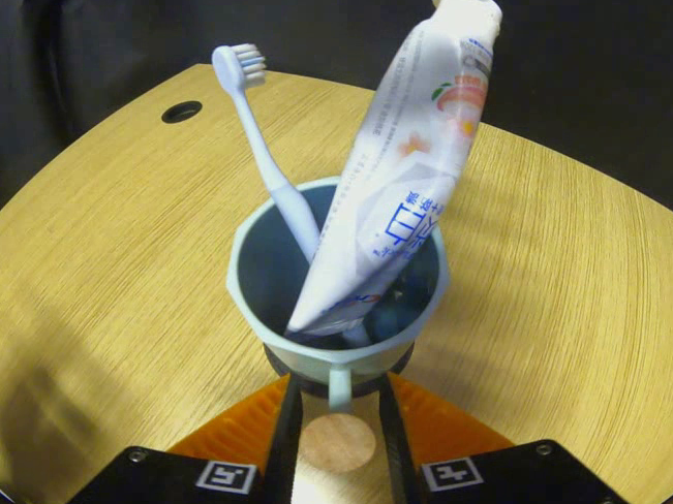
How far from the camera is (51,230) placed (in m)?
0.282

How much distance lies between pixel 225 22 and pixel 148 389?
50.6cm

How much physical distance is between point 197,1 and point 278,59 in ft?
0.582

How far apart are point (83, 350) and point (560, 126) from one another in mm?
499

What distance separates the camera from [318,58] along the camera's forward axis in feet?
1.163

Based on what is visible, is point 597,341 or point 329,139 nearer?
point 597,341

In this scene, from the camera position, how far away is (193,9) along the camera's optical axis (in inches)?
13.09

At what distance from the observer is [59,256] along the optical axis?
26.0 centimetres

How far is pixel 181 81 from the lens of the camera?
1.484 ft

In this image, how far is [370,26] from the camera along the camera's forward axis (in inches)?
10.47

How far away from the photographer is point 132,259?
0.253 meters

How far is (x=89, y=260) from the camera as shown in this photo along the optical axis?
10.07 inches

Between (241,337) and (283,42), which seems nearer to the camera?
(241,337)

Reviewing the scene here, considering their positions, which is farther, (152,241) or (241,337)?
(152,241)

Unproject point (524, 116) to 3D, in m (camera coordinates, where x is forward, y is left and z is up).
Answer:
(0.268, -0.191, 0.153)

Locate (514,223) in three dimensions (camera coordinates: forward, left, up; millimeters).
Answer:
(250, -150, 26)

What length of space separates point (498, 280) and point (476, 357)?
68mm
